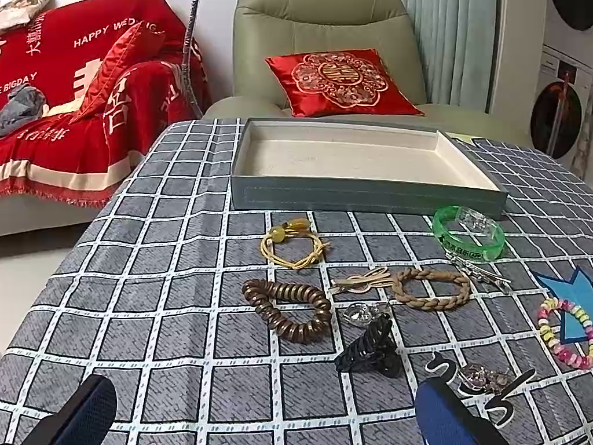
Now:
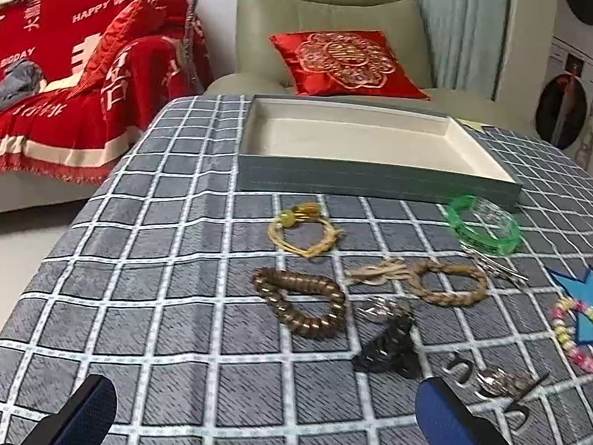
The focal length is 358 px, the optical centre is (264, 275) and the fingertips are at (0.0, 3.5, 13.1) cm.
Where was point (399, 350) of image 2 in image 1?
[379, 350]
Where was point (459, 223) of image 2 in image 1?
[444, 232]
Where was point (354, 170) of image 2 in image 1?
[343, 187]
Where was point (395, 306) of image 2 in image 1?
[378, 311]
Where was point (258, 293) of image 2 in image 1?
[249, 303]
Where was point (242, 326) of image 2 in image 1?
[234, 333]
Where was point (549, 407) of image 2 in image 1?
[533, 402]
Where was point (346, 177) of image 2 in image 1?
[335, 194]
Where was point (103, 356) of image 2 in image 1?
[107, 361]
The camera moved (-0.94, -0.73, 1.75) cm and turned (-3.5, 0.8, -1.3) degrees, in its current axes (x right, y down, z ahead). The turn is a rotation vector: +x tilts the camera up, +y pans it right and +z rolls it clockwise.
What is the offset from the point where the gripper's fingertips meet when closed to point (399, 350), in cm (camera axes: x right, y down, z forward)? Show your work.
In image 1: (379, 350)
Lens distortion: too large to triangulate
Estimated depth ≈ 17.5 cm
Right of the camera ≈ 7.1 cm
Down from the camera ≈ 3.9 cm
Offset = (right, down, depth) - fingertips = (7.1, 3.9, 17.5) - (0.0, 3.5, 13.1) = (7.1, 0.4, 4.4) cm
Between the fingers? no
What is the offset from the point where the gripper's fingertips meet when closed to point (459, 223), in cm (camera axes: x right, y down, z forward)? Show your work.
In image 1: (444, 232)
Lens distortion: too large to triangulate
Estimated depth ≈ 27.1 cm
Right of the camera ≈ 16.6 cm
Down from the camera ≈ -4.4 cm
Offset = (right, down, depth) - fingertips = (16.6, -4.4, 27.1) - (0.0, 3.5, 13.1) = (16.6, -7.9, 14.0) cm
Between the fingers? no
